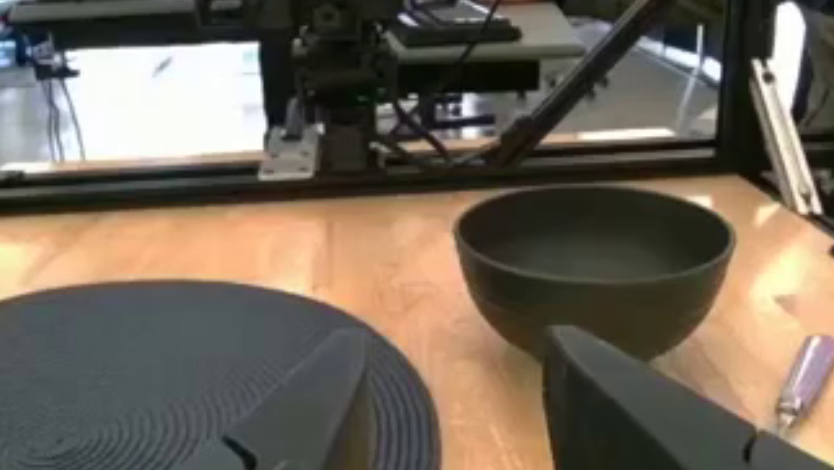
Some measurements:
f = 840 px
distance left right from fingers to the bowl at <600, 256>?
A: 5.0 inches right
B: 5.0 inches left
A: 5.0 inches right
Along the gripper's pointing direction, would the bowl at <600, 256> lie beyond a 6 inches advance?
A: No
B: Yes
B: Yes
